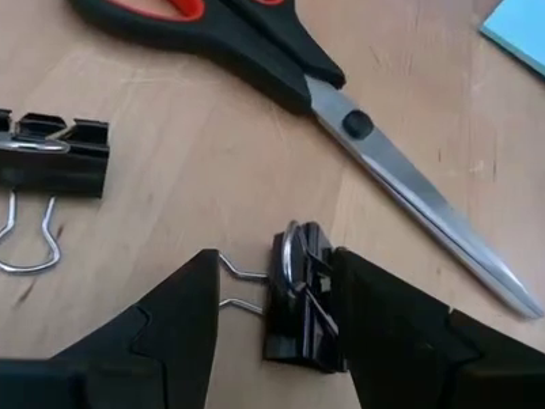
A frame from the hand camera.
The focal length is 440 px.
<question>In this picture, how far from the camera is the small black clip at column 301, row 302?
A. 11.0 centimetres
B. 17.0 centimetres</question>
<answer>A.</answer>
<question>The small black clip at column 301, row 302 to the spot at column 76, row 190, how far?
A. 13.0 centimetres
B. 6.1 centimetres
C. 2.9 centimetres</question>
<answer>B.</answer>
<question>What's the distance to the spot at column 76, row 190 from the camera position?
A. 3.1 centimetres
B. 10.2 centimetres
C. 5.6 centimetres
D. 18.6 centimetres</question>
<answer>B.</answer>
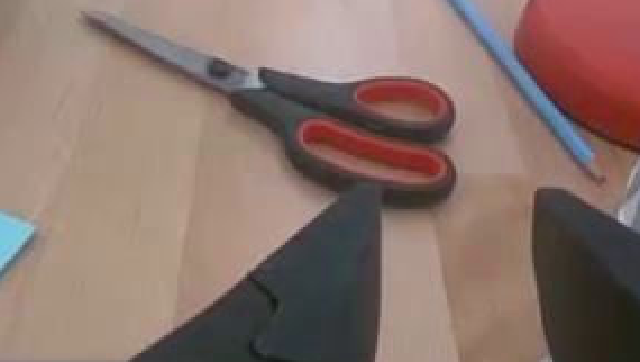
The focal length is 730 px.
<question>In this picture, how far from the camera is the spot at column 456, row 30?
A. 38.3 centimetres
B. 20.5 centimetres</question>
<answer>A.</answer>
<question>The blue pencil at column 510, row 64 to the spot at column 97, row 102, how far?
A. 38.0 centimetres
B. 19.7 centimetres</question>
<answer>B.</answer>
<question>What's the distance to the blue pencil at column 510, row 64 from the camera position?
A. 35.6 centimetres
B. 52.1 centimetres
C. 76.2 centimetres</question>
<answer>A.</answer>
